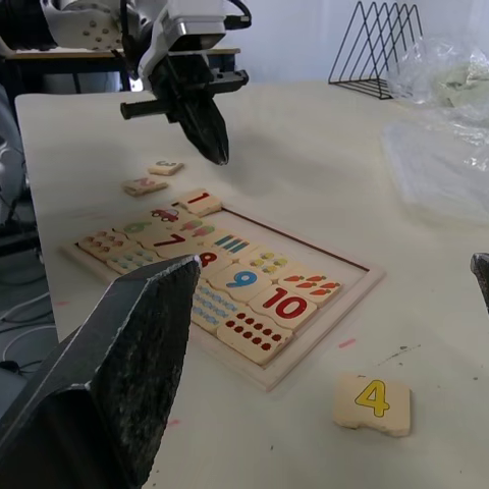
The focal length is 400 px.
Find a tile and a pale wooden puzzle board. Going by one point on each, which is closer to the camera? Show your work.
Tile: at (372, 402), depth ≈ 18.6 cm
Pale wooden puzzle board: at (358, 275), depth ≈ 27.6 cm
Comparison: 18.6 < 27.6
Closer: tile
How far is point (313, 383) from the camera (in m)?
0.20
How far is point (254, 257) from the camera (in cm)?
28.4
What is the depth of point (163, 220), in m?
0.32
